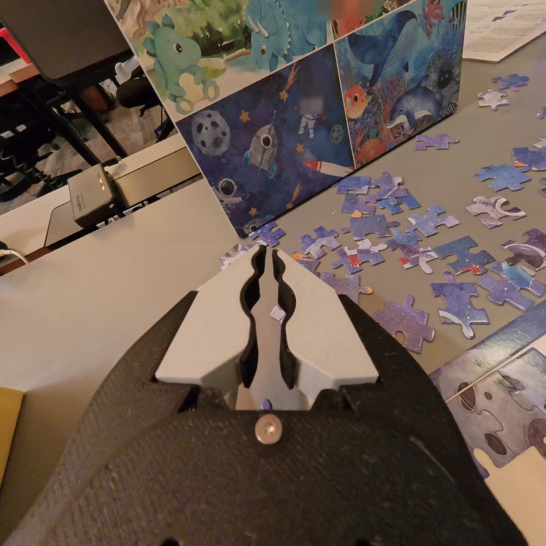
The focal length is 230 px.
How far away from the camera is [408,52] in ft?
0.72

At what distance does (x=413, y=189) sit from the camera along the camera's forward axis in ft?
0.74

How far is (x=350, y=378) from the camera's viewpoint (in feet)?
0.21

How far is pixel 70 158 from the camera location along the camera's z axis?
7.732ft

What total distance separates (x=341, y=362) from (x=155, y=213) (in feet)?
1.01

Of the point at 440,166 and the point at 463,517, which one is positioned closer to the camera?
the point at 463,517

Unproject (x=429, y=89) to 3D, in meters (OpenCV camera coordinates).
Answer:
(0.167, -0.197, 0.245)

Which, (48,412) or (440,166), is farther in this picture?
(440,166)

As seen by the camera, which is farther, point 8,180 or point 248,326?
point 8,180

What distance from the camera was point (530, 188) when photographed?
198 millimetres

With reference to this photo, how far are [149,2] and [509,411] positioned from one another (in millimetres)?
320

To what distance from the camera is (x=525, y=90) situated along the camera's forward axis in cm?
26.7

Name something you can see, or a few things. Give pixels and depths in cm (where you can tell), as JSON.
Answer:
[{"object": "tray", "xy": [487, 399], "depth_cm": 12.9}, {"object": "upright picture box", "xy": [295, 118]}]

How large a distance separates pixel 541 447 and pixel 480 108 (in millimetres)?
337

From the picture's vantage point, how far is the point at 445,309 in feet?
0.53

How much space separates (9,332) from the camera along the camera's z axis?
0.789 ft

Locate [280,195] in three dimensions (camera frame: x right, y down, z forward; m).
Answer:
(0.008, -0.079, 0.233)

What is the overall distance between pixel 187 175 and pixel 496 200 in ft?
1.17
